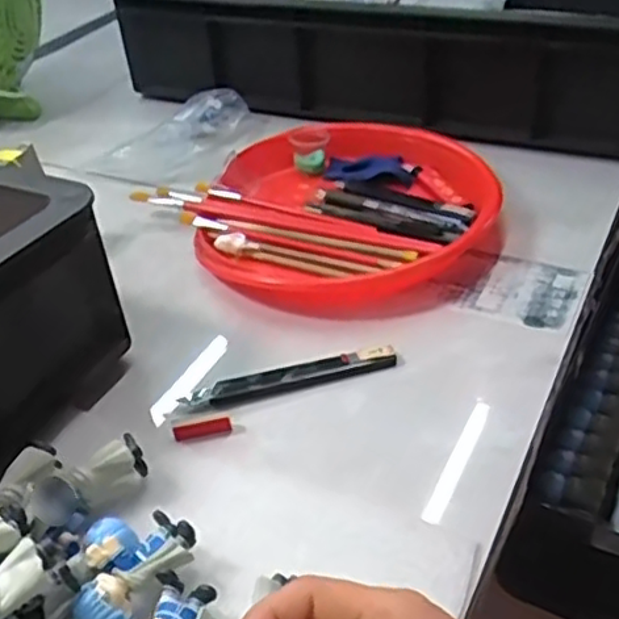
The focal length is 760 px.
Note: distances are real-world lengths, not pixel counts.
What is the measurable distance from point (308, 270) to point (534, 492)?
0.880ft

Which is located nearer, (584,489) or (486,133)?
(584,489)

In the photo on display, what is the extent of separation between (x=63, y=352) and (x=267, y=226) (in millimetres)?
212

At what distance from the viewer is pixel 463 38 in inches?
26.97

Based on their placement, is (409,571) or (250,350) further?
(250,350)

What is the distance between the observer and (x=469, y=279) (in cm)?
55.9

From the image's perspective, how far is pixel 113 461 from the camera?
1.318ft

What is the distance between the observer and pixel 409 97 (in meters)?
0.772

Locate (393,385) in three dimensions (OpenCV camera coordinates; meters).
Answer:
(0.053, 0.048, 0.476)

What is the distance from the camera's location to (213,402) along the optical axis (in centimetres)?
47.0

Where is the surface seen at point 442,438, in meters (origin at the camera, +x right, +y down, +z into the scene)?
(0.077, 0.075, 0.441)

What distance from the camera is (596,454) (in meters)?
0.659

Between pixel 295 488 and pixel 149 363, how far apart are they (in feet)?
0.541

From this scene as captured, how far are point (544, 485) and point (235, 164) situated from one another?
0.378 metres

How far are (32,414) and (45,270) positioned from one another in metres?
0.085

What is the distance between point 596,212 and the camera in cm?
62.2

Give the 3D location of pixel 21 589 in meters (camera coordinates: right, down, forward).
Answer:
(-0.123, 0.119, 0.324)

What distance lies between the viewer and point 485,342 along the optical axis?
503 millimetres

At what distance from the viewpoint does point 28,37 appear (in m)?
0.828

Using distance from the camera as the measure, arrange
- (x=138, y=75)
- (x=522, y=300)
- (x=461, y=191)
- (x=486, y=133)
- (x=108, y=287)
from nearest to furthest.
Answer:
(x=108, y=287) → (x=522, y=300) → (x=461, y=191) → (x=486, y=133) → (x=138, y=75)

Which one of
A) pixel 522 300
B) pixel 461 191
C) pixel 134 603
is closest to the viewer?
pixel 134 603

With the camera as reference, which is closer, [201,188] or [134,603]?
[134,603]

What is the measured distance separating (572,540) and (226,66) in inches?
22.98
